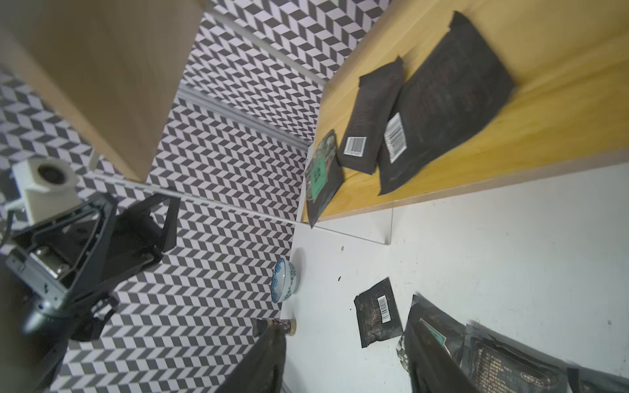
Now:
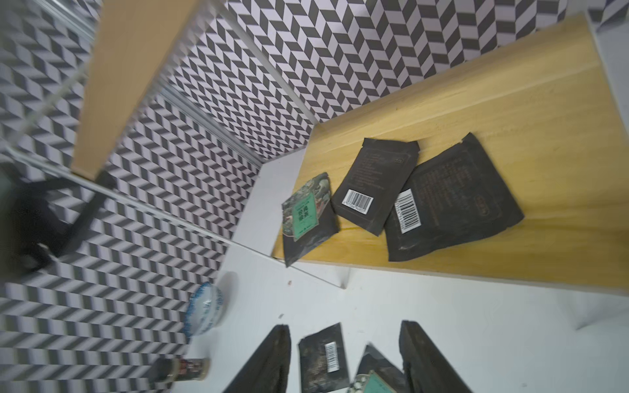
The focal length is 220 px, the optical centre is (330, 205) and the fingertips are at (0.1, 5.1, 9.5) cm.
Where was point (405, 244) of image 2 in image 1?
[394, 174]
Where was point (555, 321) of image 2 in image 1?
out of view
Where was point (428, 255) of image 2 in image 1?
[415, 177]
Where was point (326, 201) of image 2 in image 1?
[332, 157]
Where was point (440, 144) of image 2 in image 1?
[428, 45]
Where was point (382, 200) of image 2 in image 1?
[373, 135]
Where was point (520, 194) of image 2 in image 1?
[516, 62]
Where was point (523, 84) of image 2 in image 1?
out of view
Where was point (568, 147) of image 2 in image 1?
out of view
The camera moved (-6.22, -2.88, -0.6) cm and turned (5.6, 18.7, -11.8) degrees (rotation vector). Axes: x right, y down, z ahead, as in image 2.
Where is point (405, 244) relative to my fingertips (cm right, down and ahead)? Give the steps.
In image 1: (394, 174)
Lens distortion: small
With the camera's turn undone = (394, 174) rotated by (-5.6, -18.7, 11.8) degrees = (323, 202)
Disparity in x = 323 - 405 = -82 px
Pixels from centre = 323 - 330 = -7 px
Depth = (focal length * move right - pixels from centre * move ahead) / disparity = (220 * (-6.22) - (-7) * (-0.6)) / (-82) = (-1368.4 - 4.2) / (-82) = -1372.6 / (-82) = 16.7 cm
Right of the camera: about 5.7 cm
Down from the camera: about 2.8 cm
From the fingertips = (right, down, depth) - fingertips = (5.7, 2.8, 16.7) - (0.1, 5.1, 9.5) = (5.6, -2.3, 7.2) cm
Between the fingers? no
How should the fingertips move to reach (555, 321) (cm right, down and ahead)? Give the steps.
In image 1: out of view, so can't triangulate
Estimated depth: about 21.9 cm
Right of the camera: about 22.4 cm
Down from the camera: about 10.8 cm
From the fingertips = (right, down, depth) - fingertips = (22.4, 10.8, 21.9) - (0.1, 5.1, 9.5) = (22.3, 5.7, 12.4) cm
Between the fingers? no
